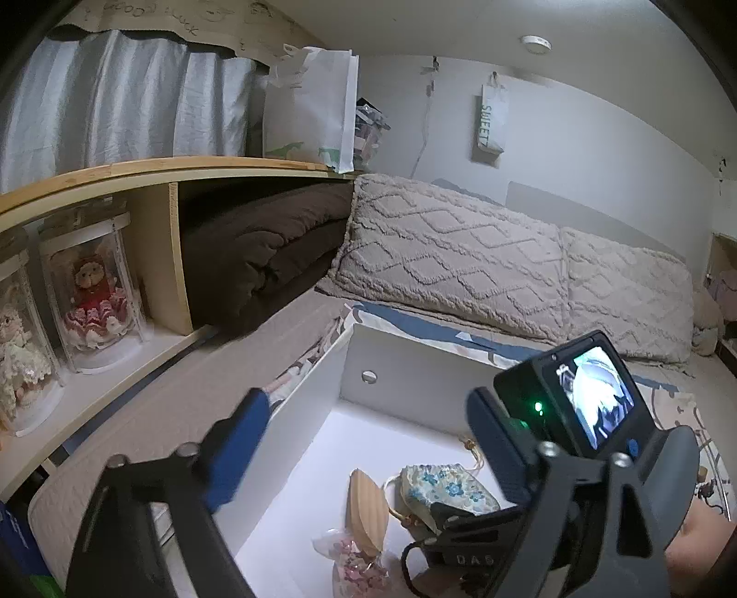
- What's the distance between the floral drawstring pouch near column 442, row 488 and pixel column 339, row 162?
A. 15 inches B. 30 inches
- B. 30 inches
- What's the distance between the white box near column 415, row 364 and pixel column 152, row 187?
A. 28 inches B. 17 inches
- B. 17 inches
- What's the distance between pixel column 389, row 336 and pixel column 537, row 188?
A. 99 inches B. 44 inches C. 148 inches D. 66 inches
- B. 44 inches
